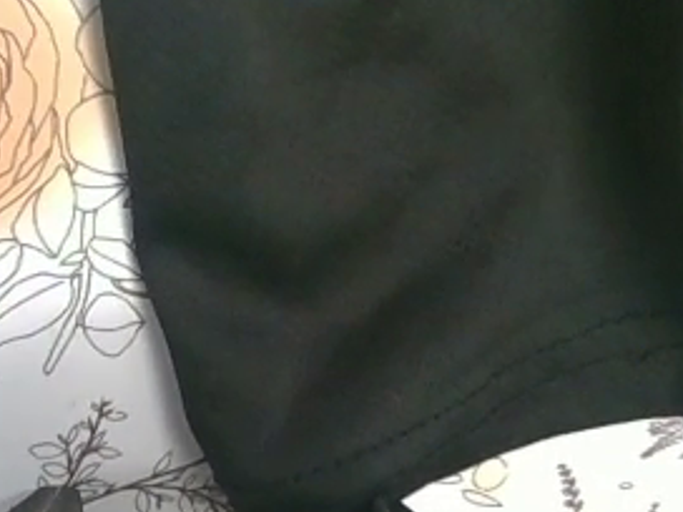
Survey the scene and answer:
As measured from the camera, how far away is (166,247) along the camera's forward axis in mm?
140

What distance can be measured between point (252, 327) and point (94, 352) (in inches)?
0.94

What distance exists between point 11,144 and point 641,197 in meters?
0.10

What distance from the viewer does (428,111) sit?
0.15 meters

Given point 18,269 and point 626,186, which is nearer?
point 18,269

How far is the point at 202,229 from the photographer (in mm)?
141

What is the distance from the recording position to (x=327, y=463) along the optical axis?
0.492 feet

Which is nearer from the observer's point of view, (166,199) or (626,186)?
(166,199)

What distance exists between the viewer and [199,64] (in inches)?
5.28

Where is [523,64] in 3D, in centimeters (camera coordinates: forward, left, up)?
(15.5, -2.6, 2.8)

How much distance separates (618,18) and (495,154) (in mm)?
25

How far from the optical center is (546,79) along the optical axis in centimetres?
15.7

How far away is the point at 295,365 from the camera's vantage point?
149 millimetres

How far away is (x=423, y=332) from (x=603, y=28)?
0.170ft

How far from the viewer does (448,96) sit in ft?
0.50

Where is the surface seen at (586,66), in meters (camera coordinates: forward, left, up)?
(0.158, -0.036, 0.028)

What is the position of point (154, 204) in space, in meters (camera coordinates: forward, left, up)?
(0.138, 0.026, 0.007)

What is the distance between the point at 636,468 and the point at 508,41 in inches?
3.60

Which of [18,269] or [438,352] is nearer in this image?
[18,269]

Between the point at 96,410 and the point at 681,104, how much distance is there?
0.315ft

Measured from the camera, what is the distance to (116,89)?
0.433 ft
